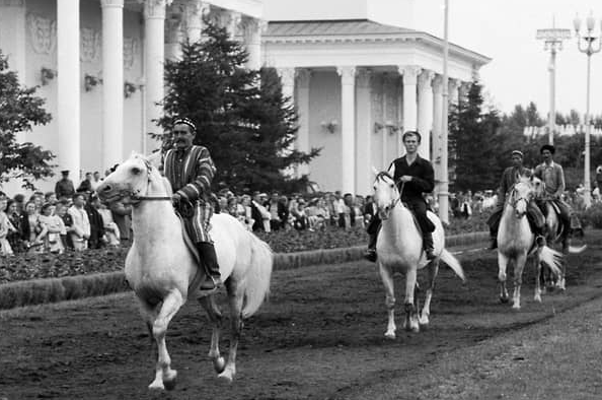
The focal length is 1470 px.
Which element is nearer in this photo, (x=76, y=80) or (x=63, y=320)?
(x=63, y=320)

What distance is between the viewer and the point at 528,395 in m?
13.1

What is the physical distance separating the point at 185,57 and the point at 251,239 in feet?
109

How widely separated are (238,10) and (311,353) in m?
52.0

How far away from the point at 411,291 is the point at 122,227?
1899 cm

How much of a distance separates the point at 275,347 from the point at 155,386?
4.10 meters

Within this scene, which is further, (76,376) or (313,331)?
(313,331)

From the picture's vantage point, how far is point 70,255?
2798cm

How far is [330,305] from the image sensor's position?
2413 cm

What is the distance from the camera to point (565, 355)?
51.0 feet

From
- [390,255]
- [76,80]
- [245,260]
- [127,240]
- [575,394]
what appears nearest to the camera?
[575,394]

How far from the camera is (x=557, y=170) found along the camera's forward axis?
2647 centimetres

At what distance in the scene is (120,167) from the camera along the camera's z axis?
13.6 meters

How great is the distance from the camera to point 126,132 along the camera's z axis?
6297 centimetres

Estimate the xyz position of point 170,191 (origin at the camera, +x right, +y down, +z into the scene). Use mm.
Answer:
(-1249, -83, 14183)

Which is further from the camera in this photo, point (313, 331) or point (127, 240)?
point (127, 240)

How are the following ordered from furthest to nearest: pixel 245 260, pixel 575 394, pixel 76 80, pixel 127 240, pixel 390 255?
pixel 76 80
pixel 127 240
pixel 390 255
pixel 245 260
pixel 575 394

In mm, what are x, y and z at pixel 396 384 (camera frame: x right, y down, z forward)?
(920, 1766, 14149)

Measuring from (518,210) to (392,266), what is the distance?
172 inches

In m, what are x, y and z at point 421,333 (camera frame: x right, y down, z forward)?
(1.57, 1.74, 19.24)

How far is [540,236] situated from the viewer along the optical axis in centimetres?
2412

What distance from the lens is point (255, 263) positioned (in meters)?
15.7

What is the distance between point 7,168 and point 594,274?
1839 centimetres
